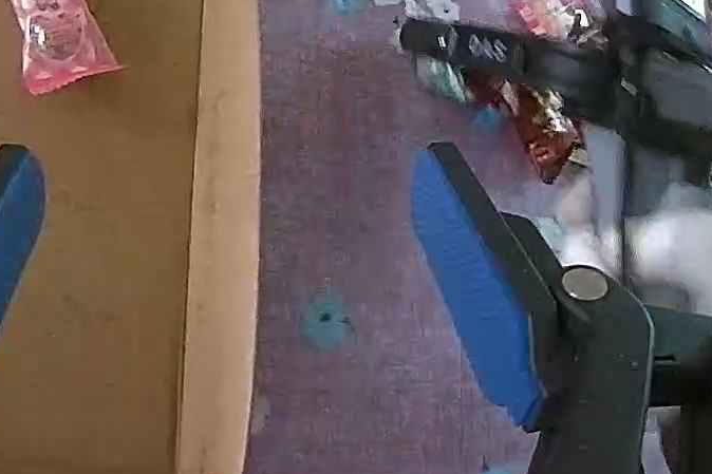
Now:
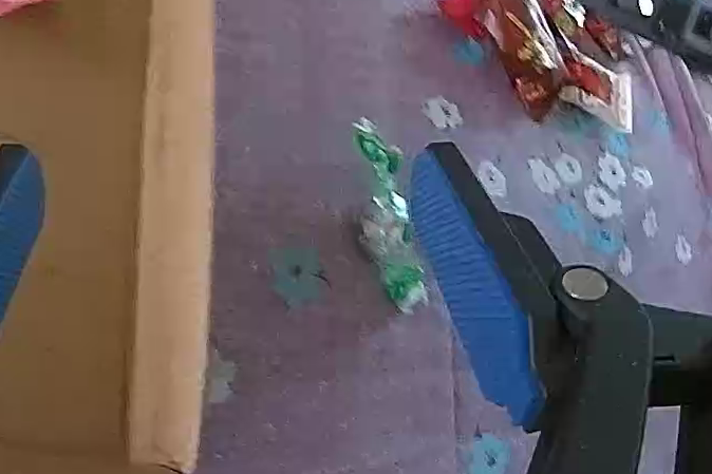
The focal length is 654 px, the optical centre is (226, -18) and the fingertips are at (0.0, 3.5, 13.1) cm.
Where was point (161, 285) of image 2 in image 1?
[207, 330]
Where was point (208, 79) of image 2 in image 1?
[254, 141]
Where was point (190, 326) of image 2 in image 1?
[236, 365]
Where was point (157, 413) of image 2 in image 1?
[204, 441]
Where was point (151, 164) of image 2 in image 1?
[200, 222]
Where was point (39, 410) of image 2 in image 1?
[96, 436]
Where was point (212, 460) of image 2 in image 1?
out of view
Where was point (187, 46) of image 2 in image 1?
[233, 112]
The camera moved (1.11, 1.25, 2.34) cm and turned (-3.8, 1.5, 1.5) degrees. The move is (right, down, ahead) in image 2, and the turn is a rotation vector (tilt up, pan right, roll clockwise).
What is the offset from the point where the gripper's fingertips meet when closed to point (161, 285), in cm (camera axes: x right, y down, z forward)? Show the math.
Match in image 1: (207, 330)
Lens distortion: too large to triangulate
Estimated depth: about 16.6 cm
Right of the camera: about -1.8 cm
Down from the camera: about 8.4 cm
From the fingertips = (right, down, depth) - fingertips = (-1.8, 8.4, 16.6) - (0.0, 3.5, 13.1) = (-1.8, 4.9, 3.5) cm
Between the fingers? no
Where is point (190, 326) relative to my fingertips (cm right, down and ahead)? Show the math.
Match in image 1: (236, 365)
Lens distortion: too large to triangulate
Estimated depth: about 14.6 cm
Right of the camera: about -0.9 cm
Down from the camera: about 8.6 cm
From the fingertips = (right, down, depth) - fingertips = (-0.9, 8.6, 14.6) - (0.0, 3.5, 13.1) = (-0.9, 5.1, 1.5) cm
Between the fingers? no
